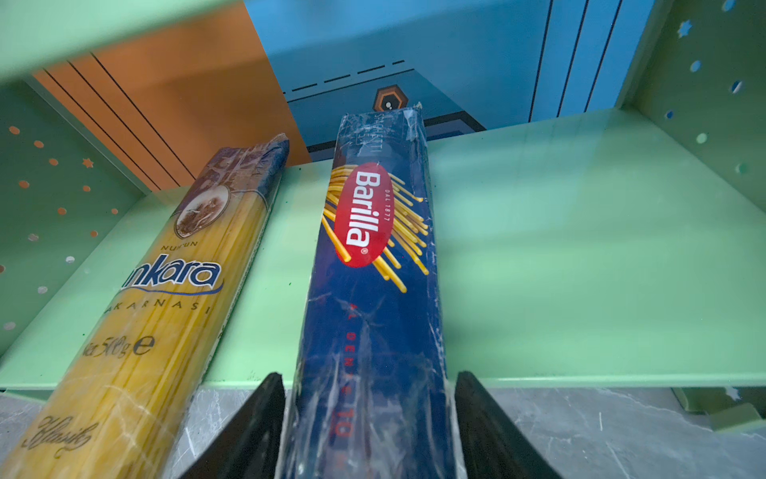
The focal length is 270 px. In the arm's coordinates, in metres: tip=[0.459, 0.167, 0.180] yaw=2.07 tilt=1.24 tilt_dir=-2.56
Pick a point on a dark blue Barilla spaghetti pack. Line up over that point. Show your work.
Dark blue Barilla spaghetti pack: at (371, 410)
Where the gripper would land: (370, 385)
Offset right in the image ≈ 0.002 m
Offset up in the image ≈ -0.008 m
Image right, in the arm's axes = (cos(yaw), sin(yaw)) = (cos(2.07), sin(2.07)) = (-0.479, 0.878)
Image up, in the arm's axes = (-sin(yaw), cos(yaw)) = (-0.878, -0.479)
Move = offset right × image right + offset up × image up = 0.002 × (-0.479, 0.878) + (-0.008) × (-0.878, -0.479) = (0.006, 0.006) m
Target = tip + move = (0.459, 0.167) + (0.006, 0.006) = (0.465, 0.173) m
Distance to move = √(0.006² + 0.006²) = 0.008 m
Already lined up (within 0.02 m)? 0.008 < 0.02, so yes
